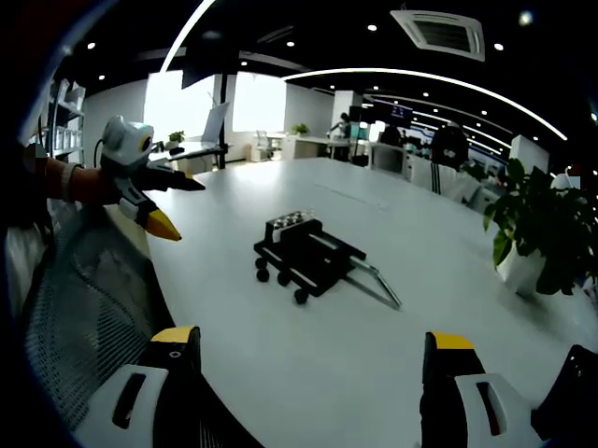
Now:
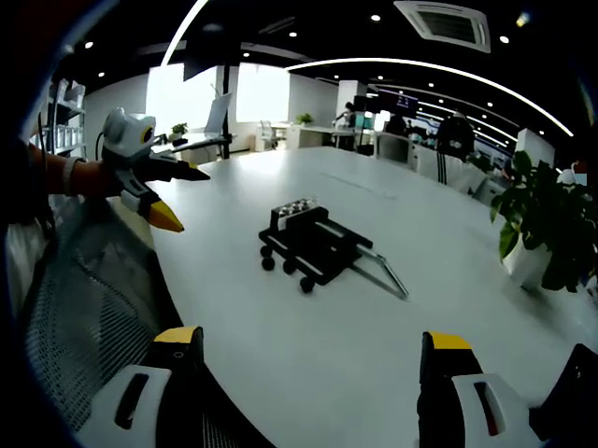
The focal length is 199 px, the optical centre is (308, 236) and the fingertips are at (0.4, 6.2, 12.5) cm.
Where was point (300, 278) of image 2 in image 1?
[294, 289]
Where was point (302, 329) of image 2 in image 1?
[296, 338]
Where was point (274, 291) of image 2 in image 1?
[269, 302]
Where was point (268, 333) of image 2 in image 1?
[263, 343]
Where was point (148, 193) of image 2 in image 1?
[146, 202]
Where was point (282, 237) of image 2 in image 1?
[277, 249]
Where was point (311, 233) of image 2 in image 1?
[305, 245]
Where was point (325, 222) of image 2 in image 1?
[319, 234]
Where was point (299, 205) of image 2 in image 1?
[293, 218]
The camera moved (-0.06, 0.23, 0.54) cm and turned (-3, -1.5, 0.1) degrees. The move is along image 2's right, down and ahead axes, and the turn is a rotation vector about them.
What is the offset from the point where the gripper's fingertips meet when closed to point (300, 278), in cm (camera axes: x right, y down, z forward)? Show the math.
Match in image 1: (294, 289)
Lens distortion: small
With the camera's turn undone = (294, 289) rotated by (3, 1.5, -0.1) degrees = (299, 278)
Parallax in x = 299 - 300 = -1 px, too small to triangulate
Estimated depth ≈ 26.8 cm
Right of the camera = (x - centre x) · depth / focal length = (300 - 308) · 26.8 / 199 = -1.1 cm
Down from the camera = (y - centre y) · depth / focal length = (278 - 236) · 26.8 / 199 = 5.7 cm
Offset = (right, down, depth) - fingertips = (-1.1, 5.7, 26.8) - (0.4, 6.2, 12.5) = (-1.5, -0.5, 14.3) cm
Between the fingers? no
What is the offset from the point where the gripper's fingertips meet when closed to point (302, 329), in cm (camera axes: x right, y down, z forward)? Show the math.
Match in image 1: (296, 338)
Lens distortion: small
With the camera's turn undone = (296, 338) rotated by (3, 1.5, -0.1) degrees = (302, 325)
Parallax in y = 325 - 329 = -4 px, too small to triangulate
Estimated depth ≈ 20.3 cm
Right of the camera ≈ -0.7 cm
Down from the camera ≈ 10.3 cm
Offset = (right, down, depth) - fingertips = (-0.7, 10.3, 20.3) - (0.4, 6.2, 12.5) = (-1.1, 4.1, 7.8) cm
Between the fingers? no
